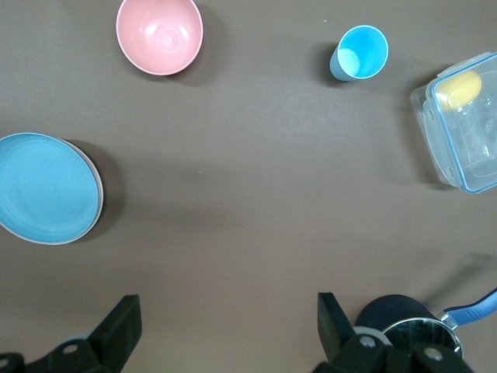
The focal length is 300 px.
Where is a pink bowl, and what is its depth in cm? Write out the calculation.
Location: (160, 36)
Opposite edges: (117, 38), (202, 38)
Apparent span = 202 - 117 = 85 px
Physical span ≈ 13.2 cm
Depth = focal length × physical span / apparent span = 300 × 13.2 / 85 = 46.6 cm
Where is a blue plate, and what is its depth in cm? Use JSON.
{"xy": [46, 189], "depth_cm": 54.0}
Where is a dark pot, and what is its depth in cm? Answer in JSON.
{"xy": [404, 325], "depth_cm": 51.0}
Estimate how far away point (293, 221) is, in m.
0.570
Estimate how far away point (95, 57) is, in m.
0.518
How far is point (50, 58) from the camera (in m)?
0.518
